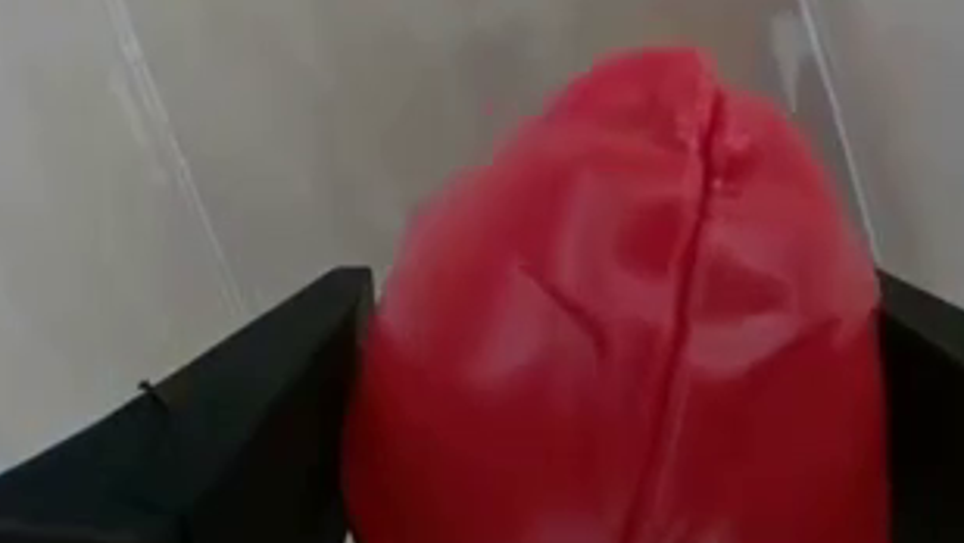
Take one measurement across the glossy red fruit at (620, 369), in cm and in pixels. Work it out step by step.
True size ≈ 4.3 cm
Endpoints: (363, 369), (878, 369)
Size in the image = 878 − 363 = 515 px
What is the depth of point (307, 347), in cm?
8.3
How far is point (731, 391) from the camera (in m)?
0.075
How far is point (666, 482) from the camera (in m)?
0.074
